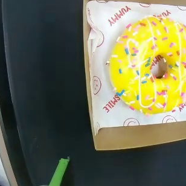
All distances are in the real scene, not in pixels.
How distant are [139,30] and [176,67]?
0.157 feet

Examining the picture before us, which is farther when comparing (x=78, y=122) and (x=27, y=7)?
(x=78, y=122)

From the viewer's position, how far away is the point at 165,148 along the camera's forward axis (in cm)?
24.6

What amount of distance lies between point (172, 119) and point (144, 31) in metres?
0.108

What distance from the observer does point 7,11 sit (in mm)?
201

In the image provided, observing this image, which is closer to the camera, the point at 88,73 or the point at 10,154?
the point at 88,73

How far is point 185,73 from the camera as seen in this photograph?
0.186m

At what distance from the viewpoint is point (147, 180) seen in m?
0.253

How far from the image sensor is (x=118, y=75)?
7.41 inches

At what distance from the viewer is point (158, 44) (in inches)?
7.16

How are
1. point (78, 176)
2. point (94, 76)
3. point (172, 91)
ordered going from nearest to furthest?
1. point (172, 91)
2. point (94, 76)
3. point (78, 176)

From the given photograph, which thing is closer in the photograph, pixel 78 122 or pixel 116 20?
pixel 116 20

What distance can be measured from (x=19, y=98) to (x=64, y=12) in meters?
0.098

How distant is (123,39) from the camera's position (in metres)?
0.185

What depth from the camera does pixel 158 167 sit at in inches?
9.85

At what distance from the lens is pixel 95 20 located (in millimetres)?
204

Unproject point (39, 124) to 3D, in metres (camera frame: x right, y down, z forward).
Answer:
(-0.058, 0.033, 0.227)

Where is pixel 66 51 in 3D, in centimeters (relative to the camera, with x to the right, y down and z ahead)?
(-2.7, -4.1, 21.5)

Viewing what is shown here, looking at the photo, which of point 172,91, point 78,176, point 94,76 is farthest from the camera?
point 78,176

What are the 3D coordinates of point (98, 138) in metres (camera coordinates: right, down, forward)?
(0.005, 0.045, 0.217)

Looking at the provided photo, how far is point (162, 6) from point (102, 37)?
2.80 inches

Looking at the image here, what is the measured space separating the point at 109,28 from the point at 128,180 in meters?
0.179

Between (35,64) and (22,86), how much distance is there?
2.7 centimetres
